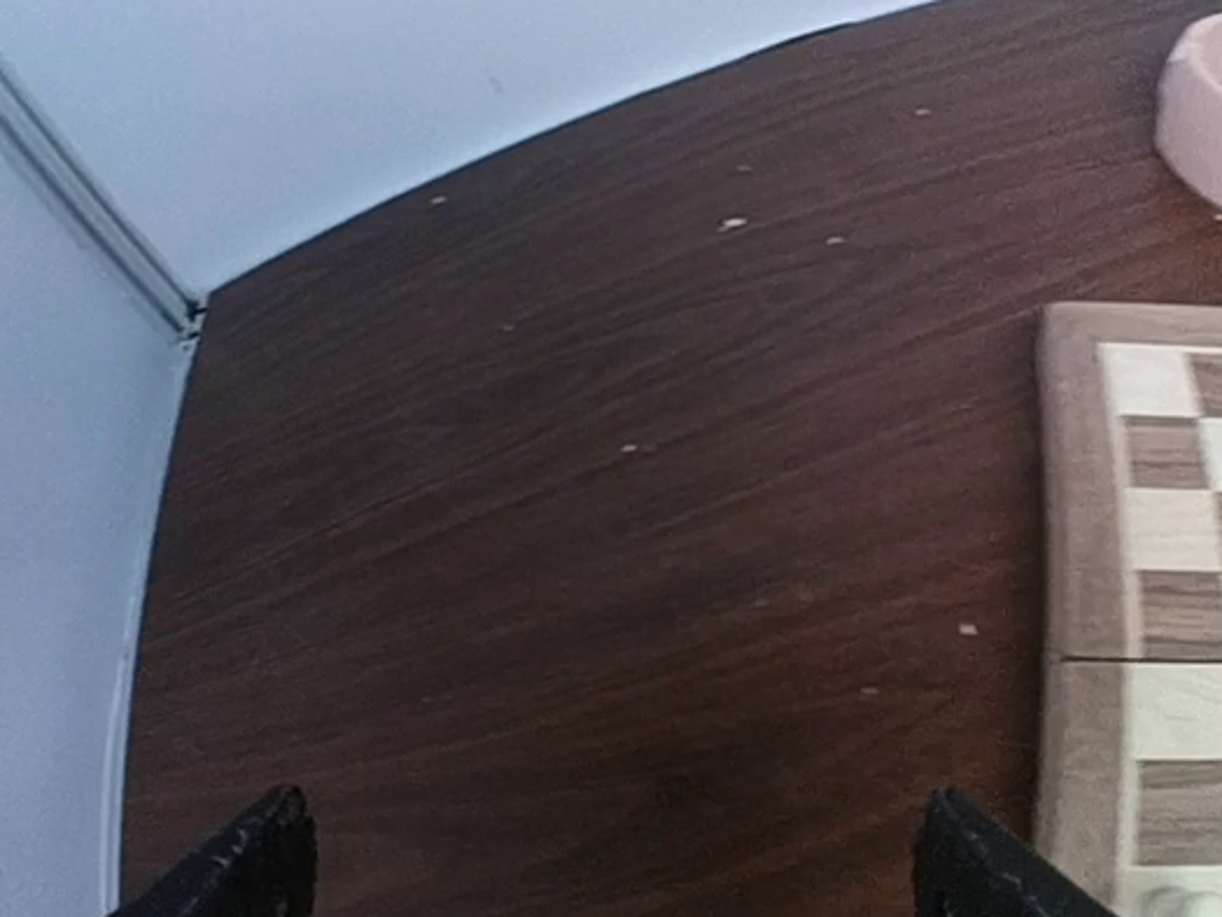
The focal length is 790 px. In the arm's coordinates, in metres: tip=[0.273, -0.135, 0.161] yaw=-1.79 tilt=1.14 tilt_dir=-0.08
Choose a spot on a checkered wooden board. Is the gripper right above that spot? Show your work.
Checkered wooden board: pixel (1185, 773)
Where the gripper would land: (758, 915)
Gap right in the image ≈ 0.125 m
Gap up in the image ≈ 0.013 m
Image right, in the arm's axes = (cos(yaw), sin(yaw)) = (cos(-1.79), sin(-1.79)) = (-0.217, -0.976)
Image up, in the arm's axes = (-sin(yaw), cos(yaw)) = (0.976, -0.217)
Move = gap right · image right + gap up · image up = 0.125 · (-0.217, -0.976) + 0.013 · (0.976, -0.217) = (-0.014, -0.125) m
New position = tip + move = (0.273, -0.135) + (-0.014, -0.125) = (0.259, -0.260) m
Length of the move = √((-0.014)² + (-0.125)²) = 0.126 m
Lined up (within 0.02 m)? 0.126 ≥ 0.02, so no
